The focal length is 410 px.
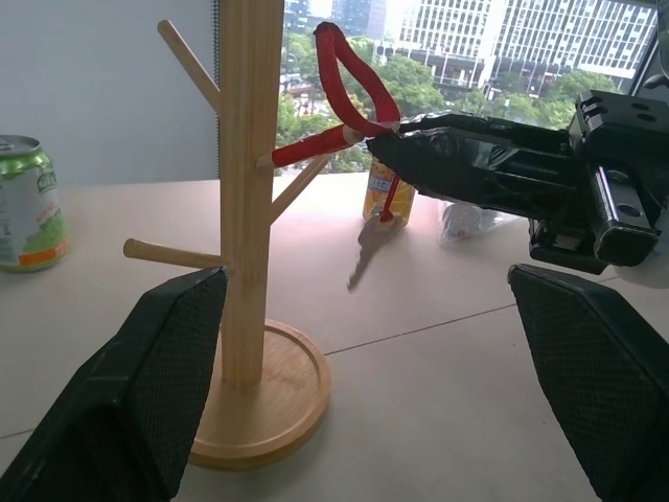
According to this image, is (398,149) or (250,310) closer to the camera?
(398,149)

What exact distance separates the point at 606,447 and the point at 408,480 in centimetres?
21.9

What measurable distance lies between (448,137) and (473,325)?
0.30 m

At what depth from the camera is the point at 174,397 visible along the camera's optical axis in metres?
0.07

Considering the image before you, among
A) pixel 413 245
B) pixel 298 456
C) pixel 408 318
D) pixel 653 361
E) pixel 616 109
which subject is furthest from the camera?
pixel 413 245

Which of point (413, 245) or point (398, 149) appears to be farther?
point (413, 245)

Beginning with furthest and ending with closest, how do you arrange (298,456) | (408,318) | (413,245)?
(413,245)
(408,318)
(298,456)

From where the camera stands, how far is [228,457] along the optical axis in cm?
24.4

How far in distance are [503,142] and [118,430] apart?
0.473ft

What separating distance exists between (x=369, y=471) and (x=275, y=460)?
2.35 inches

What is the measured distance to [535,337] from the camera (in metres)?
0.09

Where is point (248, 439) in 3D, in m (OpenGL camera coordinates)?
(-0.053, -0.116, -0.254)

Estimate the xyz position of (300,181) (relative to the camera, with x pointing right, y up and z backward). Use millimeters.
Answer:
(-19, 41, -234)

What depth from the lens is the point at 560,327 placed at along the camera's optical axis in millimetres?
80

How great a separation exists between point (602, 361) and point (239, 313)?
0.22 m

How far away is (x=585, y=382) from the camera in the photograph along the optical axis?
0.07 meters

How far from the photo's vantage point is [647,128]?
125 millimetres

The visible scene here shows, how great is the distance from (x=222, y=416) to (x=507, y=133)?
23.3 cm

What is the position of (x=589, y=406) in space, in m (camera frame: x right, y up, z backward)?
(0.044, -0.027, -0.071)

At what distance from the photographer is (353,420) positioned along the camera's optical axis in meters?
0.29

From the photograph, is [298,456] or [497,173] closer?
[497,173]

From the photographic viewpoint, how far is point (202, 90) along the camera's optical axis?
0.691ft

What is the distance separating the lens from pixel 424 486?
25.3 cm
